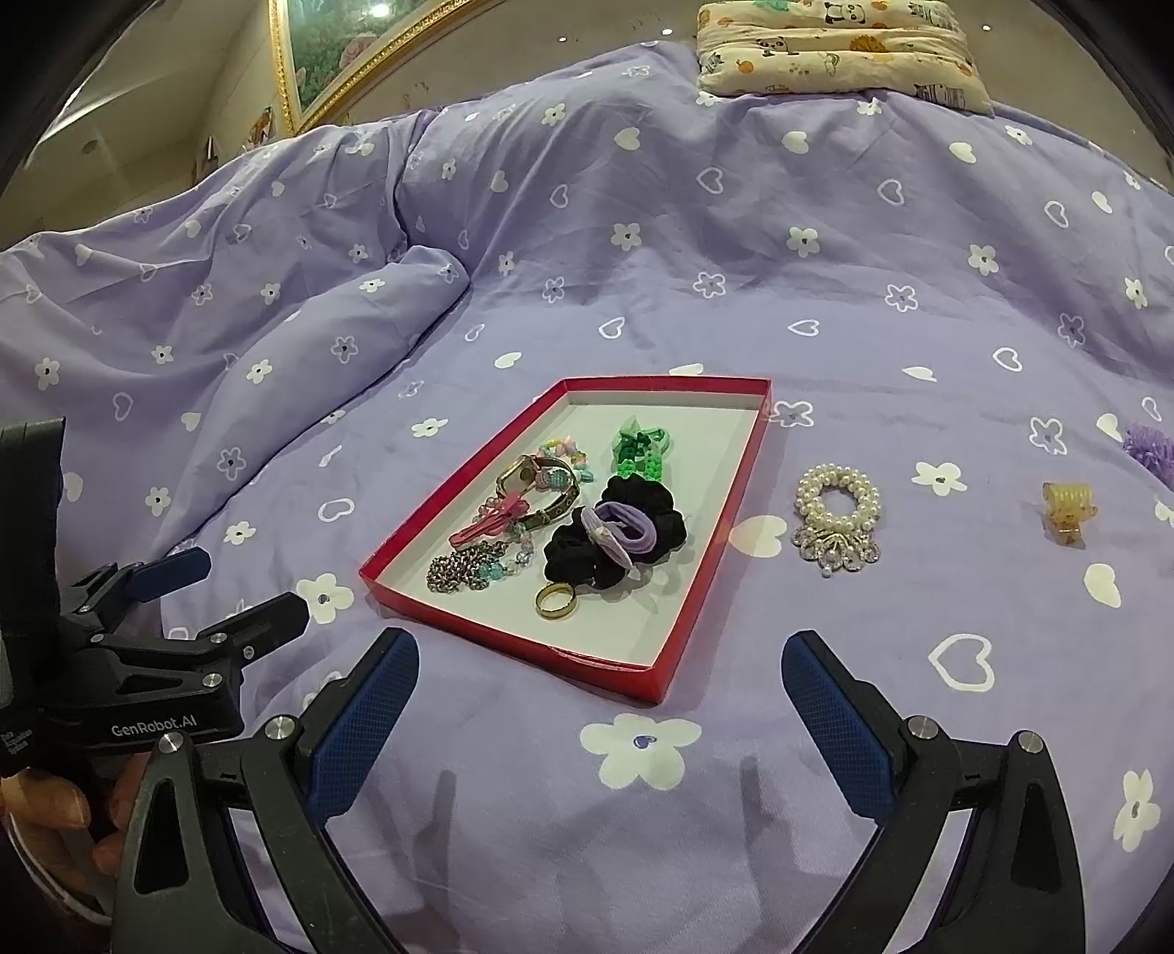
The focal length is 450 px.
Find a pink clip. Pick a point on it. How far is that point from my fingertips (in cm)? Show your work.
Where the fingertips would meet: pixel (600, 627), depth: about 12.9 cm
Pink clip: pixel (495, 518), depth: about 29.3 cm
Forward = object depth - fingertip depth = 29.3 - 12.9 = 16.4 cm
Right of the fingertips: about -6.8 cm
Down from the fingertips: about -2.7 cm
Distance = sqrt(forward^2 + right^2 + down^2) = sqrt(16.4^2 + (-6.8)^2 + (-2.7)^2) = 18.0 cm
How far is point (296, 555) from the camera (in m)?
0.324
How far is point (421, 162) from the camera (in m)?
0.655
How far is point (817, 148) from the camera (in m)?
0.394
